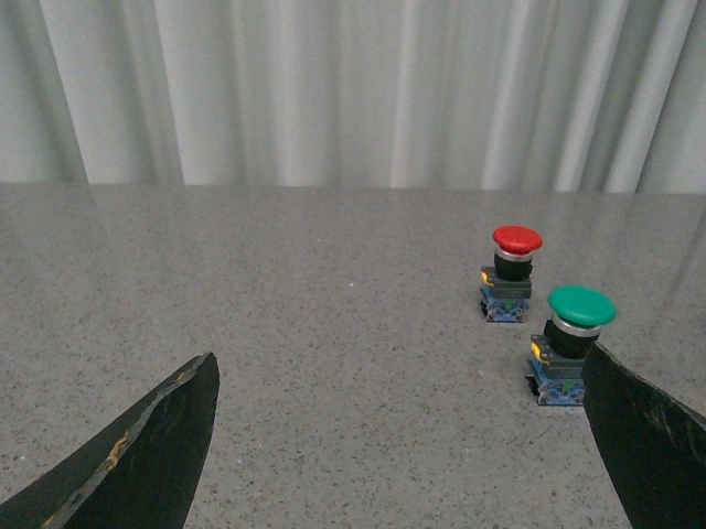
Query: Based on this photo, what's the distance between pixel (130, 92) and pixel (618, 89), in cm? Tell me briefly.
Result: The distance is about 70.8 cm.
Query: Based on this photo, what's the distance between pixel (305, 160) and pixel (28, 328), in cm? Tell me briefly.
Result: The distance is about 42.1 cm.
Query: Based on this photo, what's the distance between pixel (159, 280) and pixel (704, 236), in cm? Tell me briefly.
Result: The distance is about 63.4 cm.
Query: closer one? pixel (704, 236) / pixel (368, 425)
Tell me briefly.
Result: The closer one is pixel (368, 425).
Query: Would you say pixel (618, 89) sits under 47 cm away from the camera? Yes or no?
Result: No
